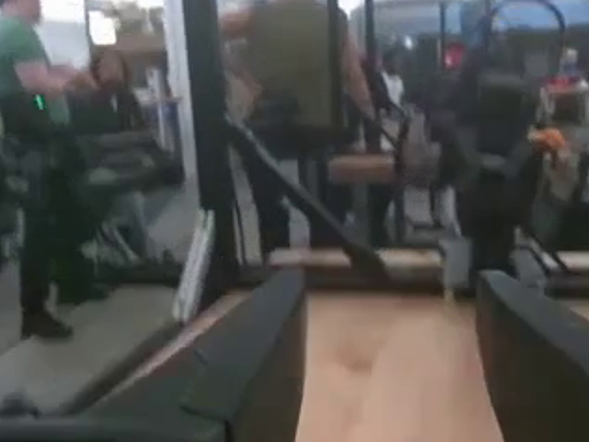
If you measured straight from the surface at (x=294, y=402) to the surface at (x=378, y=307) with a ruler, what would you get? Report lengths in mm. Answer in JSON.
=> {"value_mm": 656}
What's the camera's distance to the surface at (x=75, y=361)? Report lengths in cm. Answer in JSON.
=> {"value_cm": 65}
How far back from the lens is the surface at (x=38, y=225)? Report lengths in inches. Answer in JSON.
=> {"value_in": 31}
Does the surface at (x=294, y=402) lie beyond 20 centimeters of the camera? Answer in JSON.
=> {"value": false}
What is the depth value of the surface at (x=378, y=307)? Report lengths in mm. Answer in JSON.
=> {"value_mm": 734}
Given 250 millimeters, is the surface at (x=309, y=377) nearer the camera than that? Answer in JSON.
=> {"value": false}
